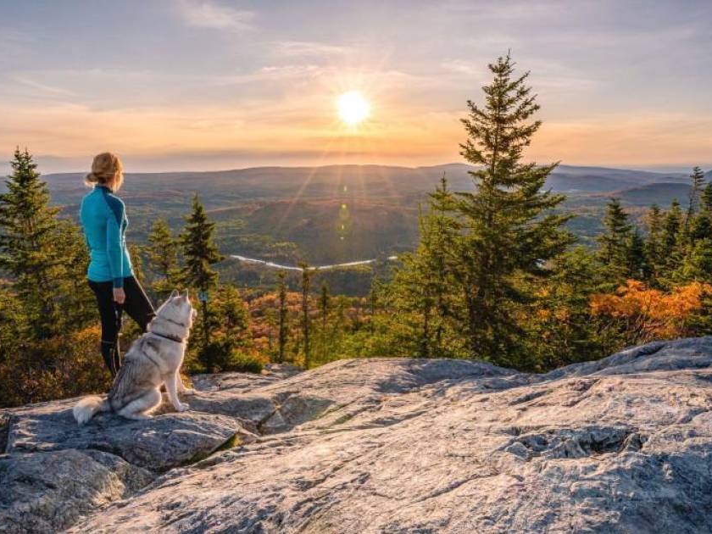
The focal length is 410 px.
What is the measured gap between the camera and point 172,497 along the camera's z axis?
364 cm

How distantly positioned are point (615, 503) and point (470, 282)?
53.4 ft

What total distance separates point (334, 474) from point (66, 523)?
250cm

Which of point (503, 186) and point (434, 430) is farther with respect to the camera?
point (503, 186)

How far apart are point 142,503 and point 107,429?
1.78 m

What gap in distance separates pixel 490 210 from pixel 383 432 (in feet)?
51.9

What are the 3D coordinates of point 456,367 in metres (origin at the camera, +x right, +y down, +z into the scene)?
(2.19, 2.21, 9.08)

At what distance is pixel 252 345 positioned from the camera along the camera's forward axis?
31958 mm

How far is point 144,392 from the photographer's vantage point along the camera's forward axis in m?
5.41

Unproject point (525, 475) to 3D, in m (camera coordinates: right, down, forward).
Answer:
(1.16, 1.43, 2.85)

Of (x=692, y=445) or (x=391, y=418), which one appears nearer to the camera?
(x=692, y=445)

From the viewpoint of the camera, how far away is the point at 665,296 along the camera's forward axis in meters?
22.6

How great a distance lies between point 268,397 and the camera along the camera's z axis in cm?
712

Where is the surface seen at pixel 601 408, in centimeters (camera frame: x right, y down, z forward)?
(220, 127, 378)

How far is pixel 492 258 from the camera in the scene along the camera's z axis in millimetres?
18096

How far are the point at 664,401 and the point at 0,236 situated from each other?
32.6m

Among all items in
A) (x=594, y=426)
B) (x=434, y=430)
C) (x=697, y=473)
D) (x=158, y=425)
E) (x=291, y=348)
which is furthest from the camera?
(x=291, y=348)

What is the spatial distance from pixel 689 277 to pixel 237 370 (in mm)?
26099

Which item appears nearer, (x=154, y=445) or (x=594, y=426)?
(x=594, y=426)

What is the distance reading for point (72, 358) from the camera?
36.6 feet

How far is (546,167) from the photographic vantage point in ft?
63.3

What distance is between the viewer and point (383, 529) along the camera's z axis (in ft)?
8.25

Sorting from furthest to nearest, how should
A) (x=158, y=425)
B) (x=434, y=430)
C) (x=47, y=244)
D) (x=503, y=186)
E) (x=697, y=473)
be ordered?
(x=47, y=244), (x=503, y=186), (x=158, y=425), (x=434, y=430), (x=697, y=473)
